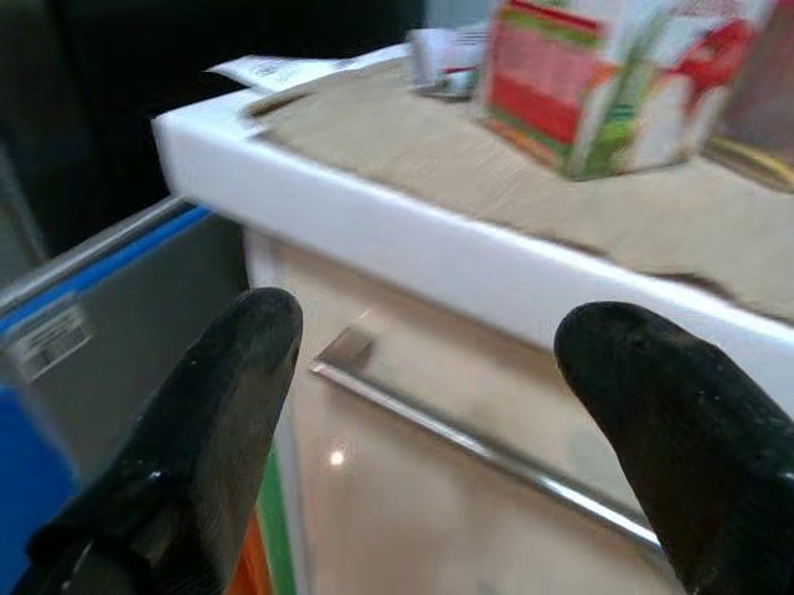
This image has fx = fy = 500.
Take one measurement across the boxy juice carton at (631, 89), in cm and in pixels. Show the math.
Physical size ≈ 9.1 cm
Edges: (481, 89), (728, 89)
Size in the image = 728 - 481 = 247 px
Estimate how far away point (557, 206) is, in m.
0.168
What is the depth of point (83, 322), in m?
0.244
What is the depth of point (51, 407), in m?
0.244
